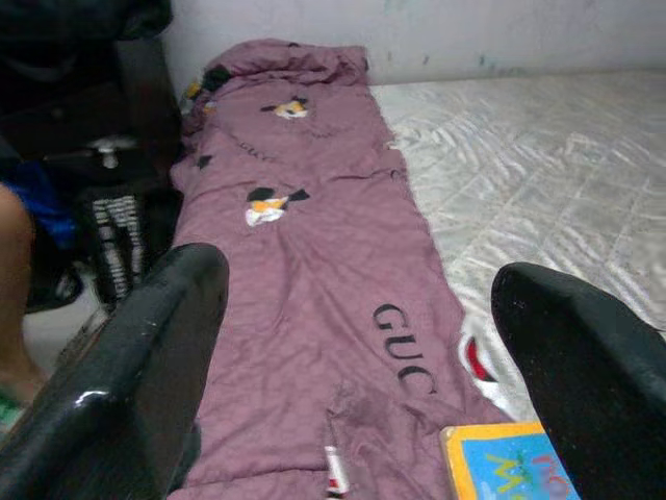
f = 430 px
Query: Which of the spot at (385, 378) or the blanket @ (311, 251) is the shorter distance from the camera?
Result: The spot at (385, 378)
Query: please estimate depth for the spot at (315, 238)
(in cm)
Result: 67.0 centimetres
Query: distance from camera to the spot at (460, 392)? (in cm)
Result: 45.6 centimetres
Query: Work out how far the spot at (498, 242) is from the camera's viewpoint. (in cm)
Result: 68.3 centimetres
Query: Could you estimate how far the spot at (373, 318) is from the camera? (in cm)
Result: 53.5 centimetres
Query: How far into the scene is the spot at (215, 169), counting from the camera? (in cm)
Result: 84.9 centimetres
Query: Find the depth of the spot at (300, 101). (in cm)
Result: 109.5 centimetres
Query: Please compute the straight-line distance between the blanket @ (311, 251) and the spot at (215, 169). (in cm)
Result: 33.2 centimetres
